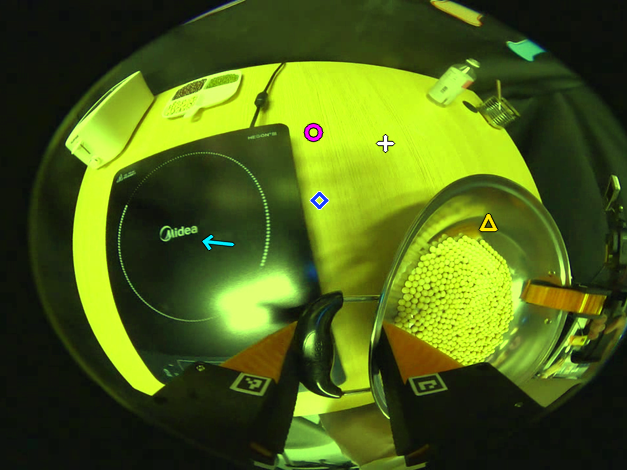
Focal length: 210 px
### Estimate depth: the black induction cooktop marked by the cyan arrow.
6.2 inches

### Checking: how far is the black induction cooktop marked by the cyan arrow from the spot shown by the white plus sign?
9.6 inches

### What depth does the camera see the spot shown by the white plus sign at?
9.2 inches

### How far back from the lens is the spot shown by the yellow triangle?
6.2 inches

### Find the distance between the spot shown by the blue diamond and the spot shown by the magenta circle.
4.1 inches

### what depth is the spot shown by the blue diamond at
8.4 inches

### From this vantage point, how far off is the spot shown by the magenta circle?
9.0 inches

